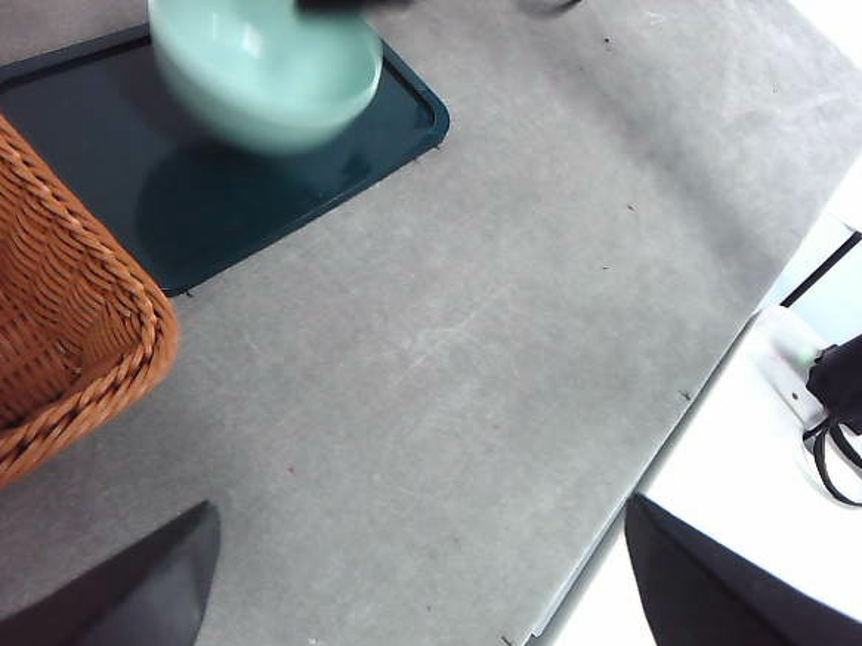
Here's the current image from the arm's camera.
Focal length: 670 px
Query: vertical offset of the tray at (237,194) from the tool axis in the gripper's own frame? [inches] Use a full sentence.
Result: In the end effector frame, the vertical misalignment between the approach axis and the tray at (237,194) is 0.8 inches up.
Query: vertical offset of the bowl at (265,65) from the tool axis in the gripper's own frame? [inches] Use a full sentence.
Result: In the end effector frame, the vertical misalignment between the approach axis and the bowl at (265,65) is 3.7 inches up.
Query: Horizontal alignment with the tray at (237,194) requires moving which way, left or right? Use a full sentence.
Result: In this image, the tray at (237,194) sits on the gripper's left.
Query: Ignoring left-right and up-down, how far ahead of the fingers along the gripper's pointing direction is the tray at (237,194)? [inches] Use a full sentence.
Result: Counting only the direction the gripper points, the tray at (237,194) is ahead of the jaw tips by 11.9 inches.
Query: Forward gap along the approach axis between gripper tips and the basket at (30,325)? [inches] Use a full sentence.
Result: The along-axis distance from the fingertips to the basket at (30,325) works out to 7.7 inches.
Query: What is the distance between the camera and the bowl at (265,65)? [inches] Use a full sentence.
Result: The bowl at (265,65) has a depth from the camera of 16.4 inches.
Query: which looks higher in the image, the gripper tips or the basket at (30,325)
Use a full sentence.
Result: In the image, the basket at (30,325) appears higher than the gripper tips.
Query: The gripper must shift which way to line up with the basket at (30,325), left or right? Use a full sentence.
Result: To grasp the basket at (30,325), the jaws have to slide left.
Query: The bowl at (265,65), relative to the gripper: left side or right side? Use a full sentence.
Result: With respect to the fingers, the bowl at (265,65) is located on the left.
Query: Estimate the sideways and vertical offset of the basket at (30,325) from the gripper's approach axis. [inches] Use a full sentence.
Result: The alignment correction needed for the basket at (30,325) in the gripper frame is 7.3 inches left and 1.0 inches down.
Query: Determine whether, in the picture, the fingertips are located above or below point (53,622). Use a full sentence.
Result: In the picture, the fingertips are above point (53,622).
